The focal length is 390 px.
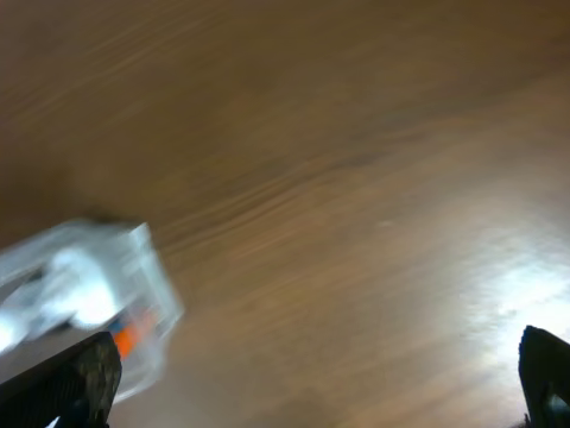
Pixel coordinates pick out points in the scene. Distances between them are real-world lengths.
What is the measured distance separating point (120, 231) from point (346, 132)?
22.1 centimetres

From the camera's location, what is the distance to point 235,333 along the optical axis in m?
0.383

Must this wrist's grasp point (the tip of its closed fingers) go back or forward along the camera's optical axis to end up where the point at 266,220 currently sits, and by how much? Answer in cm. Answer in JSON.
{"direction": "forward", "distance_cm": 27.3}

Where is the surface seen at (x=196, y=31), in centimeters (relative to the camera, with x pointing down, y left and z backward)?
(-16.5, 8.0, -35.1)

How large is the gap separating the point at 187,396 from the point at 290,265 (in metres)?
0.172

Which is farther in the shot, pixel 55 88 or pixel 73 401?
pixel 55 88

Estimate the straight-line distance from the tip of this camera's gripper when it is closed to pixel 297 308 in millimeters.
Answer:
288

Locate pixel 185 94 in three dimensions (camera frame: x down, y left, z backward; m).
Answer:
(-0.110, 0.091, -0.358)

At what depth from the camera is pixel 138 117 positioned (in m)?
0.363

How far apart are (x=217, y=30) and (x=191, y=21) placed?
0.025m

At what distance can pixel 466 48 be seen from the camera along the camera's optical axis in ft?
1.117

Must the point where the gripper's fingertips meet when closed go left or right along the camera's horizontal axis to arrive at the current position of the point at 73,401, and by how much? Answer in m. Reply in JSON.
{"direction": "left", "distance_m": 0.044}

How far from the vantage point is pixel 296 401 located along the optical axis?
38.9 centimetres

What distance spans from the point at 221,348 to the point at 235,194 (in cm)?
15.4

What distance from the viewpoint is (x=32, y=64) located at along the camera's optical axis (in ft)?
1.190

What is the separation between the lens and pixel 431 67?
1.128 feet

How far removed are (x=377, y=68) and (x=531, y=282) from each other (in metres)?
0.254

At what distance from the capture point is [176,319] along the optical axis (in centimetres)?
37.6

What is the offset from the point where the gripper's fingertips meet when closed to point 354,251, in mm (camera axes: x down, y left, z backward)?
(1, -62, -272)

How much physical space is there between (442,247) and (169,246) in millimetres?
262

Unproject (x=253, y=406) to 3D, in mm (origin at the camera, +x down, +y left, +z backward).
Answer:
(194, 31, -392)

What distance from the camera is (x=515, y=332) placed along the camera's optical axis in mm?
369

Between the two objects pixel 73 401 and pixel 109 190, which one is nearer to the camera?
pixel 73 401

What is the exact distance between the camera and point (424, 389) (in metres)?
0.381

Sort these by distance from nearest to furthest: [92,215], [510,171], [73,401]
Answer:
[73,401] → [510,171] → [92,215]

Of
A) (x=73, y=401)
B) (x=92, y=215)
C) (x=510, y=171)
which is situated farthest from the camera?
(x=92, y=215)

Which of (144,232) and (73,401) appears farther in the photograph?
(144,232)
